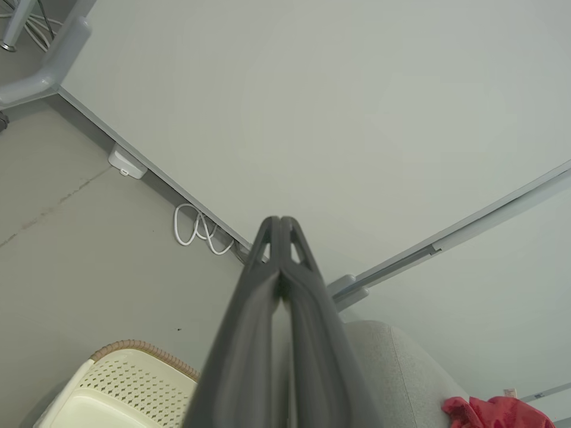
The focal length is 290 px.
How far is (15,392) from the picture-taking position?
0.393m

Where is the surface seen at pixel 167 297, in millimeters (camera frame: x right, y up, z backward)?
(-269, -191, -670)

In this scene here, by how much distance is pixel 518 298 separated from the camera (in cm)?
94.6

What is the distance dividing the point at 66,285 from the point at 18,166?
0.269 m

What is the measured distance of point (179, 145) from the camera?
0.729 m

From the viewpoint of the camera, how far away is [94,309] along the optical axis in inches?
21.13

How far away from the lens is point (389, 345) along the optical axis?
2.092 ft

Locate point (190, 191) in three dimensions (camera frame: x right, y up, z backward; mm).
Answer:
(-260, 62, -803)

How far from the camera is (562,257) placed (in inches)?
32.97

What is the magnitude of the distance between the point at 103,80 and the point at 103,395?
63.6 cm

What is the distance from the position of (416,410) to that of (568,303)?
82.7cm

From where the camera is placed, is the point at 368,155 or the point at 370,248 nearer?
the point at 368,155

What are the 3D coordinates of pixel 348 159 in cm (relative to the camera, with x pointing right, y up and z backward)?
(15.8, 13.8, -72.5)

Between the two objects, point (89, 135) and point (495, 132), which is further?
point (89, 135)

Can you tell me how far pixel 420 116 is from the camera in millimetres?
655

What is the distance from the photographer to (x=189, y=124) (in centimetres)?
69.7

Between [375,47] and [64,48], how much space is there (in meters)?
0.664

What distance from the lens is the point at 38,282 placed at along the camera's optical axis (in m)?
0.489

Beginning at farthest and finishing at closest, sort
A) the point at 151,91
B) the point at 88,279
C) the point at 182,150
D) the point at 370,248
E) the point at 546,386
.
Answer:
the point at 546,386 > the point at 370,248 > the point at 182,150 > the point at 151,91 > the point at 88,279

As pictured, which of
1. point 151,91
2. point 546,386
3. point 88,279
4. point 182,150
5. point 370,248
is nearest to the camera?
point 88,279

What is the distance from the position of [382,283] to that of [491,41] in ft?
2.356

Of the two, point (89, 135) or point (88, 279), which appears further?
point (89, 135)

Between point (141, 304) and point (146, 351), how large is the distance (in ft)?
0.723
